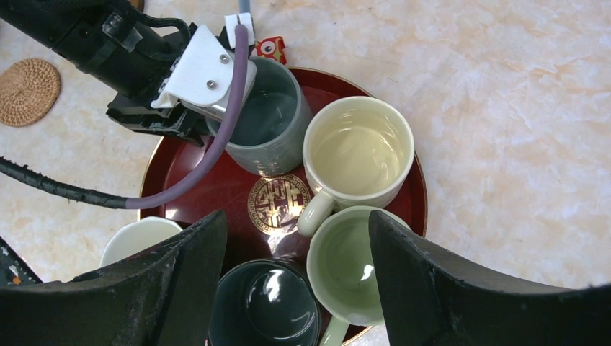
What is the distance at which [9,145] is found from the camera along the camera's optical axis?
1.334ft

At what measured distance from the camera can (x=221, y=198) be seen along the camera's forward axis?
352 mm

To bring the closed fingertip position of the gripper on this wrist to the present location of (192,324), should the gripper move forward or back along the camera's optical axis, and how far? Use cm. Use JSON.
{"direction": "back", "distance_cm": 4.7}

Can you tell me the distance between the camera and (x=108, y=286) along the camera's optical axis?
0.204ft

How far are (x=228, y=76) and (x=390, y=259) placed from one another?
147 mm

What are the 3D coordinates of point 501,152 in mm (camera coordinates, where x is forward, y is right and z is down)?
(328, 208, -24)

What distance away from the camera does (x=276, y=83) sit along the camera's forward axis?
1.022 feet

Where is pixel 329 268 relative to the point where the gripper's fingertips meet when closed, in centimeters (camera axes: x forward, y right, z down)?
(10.8, 2.4, 5.6)

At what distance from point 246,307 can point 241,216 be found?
0.094 m

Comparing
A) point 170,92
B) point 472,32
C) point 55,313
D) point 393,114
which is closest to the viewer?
point 55,313

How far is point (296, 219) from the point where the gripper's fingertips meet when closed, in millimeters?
189

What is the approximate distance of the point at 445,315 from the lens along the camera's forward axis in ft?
0.236

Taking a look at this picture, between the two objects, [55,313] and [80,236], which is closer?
[55,313]

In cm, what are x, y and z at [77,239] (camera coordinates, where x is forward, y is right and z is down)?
(36.6, -27.2, 7.7)

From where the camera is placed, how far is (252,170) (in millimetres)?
336

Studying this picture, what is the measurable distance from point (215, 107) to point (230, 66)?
2.7 cm

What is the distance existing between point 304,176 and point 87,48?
21.8cm

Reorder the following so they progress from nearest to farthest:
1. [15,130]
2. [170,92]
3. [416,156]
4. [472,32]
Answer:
[170,92]
[416,156]
[472,32]
[15,130]

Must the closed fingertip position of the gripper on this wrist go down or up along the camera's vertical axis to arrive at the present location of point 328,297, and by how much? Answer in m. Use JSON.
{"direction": "down", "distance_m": 0.072}

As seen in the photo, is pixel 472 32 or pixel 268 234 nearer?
pixel 268 234

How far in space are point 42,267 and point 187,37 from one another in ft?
1.101

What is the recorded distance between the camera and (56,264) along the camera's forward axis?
0.363 metres

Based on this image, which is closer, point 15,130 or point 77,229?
point 77,229

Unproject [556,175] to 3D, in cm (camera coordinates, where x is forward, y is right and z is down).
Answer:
(31.6, 25.8, 0.0)

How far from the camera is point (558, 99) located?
13.09 inches

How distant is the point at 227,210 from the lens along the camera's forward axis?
34.8 cm

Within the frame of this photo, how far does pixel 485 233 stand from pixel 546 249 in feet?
0.190
